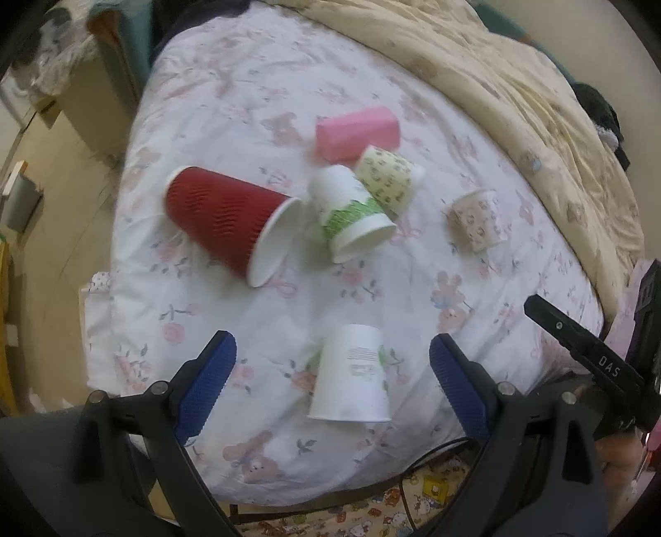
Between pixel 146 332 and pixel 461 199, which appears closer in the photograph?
pixel 146 332

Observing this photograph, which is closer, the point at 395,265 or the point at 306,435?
the point at 306,435

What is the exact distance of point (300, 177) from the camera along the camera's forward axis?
0.953 feet

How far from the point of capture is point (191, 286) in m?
0.220

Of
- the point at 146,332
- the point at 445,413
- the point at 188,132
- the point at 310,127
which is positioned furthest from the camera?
the point at 310,127

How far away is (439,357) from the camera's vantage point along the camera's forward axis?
10.1cm

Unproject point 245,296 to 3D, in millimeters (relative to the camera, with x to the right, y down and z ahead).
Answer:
(-84, 30, 235)

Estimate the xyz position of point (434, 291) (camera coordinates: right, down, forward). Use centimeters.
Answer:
(12.1, 3.0, 28.4)

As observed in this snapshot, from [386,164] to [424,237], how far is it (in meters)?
0.105

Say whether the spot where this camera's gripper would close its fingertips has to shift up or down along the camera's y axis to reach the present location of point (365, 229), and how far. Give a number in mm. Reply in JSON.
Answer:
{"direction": "up", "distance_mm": 65}

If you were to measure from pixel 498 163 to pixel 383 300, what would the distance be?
0.355 meters

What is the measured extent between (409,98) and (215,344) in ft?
1.621

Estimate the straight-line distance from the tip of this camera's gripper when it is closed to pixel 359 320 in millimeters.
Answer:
133

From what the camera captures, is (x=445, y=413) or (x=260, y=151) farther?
(x=260, y=151)

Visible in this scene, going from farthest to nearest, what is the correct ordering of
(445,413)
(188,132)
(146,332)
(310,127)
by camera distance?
(310,127) > (188,132) > (445,413) > (146,332)

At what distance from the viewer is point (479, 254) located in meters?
0.318

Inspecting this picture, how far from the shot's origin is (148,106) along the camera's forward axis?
260 millimetres

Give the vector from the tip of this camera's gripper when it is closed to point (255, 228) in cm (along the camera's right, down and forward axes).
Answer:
(-5.6, -6.2, 4.8)

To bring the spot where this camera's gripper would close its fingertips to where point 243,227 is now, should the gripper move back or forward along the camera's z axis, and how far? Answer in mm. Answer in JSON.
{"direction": "forward", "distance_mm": 50}

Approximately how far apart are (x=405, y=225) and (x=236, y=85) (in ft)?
1.104

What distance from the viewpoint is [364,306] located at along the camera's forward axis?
265 mm

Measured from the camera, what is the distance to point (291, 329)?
0.238 m

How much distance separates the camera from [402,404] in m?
0.222

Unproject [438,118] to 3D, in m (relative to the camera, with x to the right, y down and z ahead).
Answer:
(0.192, -0.265, 0.375)

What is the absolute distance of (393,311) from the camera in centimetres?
26.9

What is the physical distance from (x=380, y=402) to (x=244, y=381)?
0.123 metres

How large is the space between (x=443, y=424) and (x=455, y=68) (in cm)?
61.1
